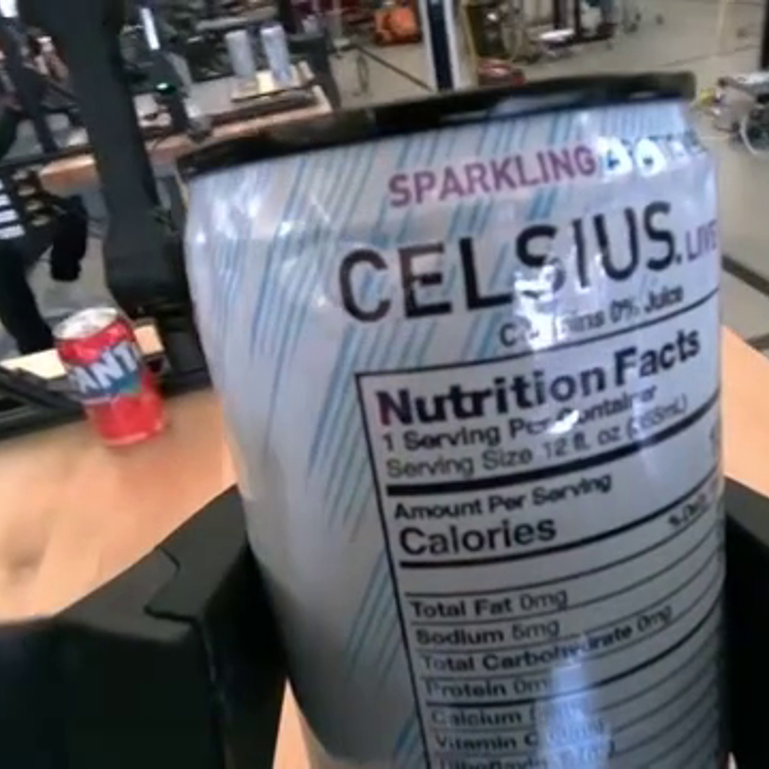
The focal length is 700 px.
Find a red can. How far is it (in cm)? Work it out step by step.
Location: (95, 334)
Edges: (81, 312), (140, 440)
Span in the image = √((140 - 81)² + (440 - 312)²) = 141 px
Real span ≈ 12.5 cm
Distance from the camera = focal length · real span / span in the image = 700 · 12.5 / 141 = 62.1 cm
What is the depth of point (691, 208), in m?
0.065
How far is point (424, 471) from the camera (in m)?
0.063
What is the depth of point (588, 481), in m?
0.063
